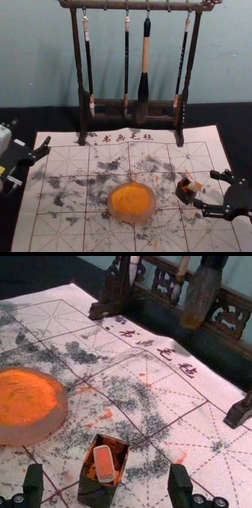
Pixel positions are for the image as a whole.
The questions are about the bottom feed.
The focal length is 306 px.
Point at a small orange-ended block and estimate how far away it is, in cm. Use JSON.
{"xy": [103, 464], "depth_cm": 17.9}
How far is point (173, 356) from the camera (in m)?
0.39
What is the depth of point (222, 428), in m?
0.30
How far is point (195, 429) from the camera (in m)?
0.30
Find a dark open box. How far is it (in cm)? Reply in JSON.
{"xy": [97, 496], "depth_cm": 20.9}
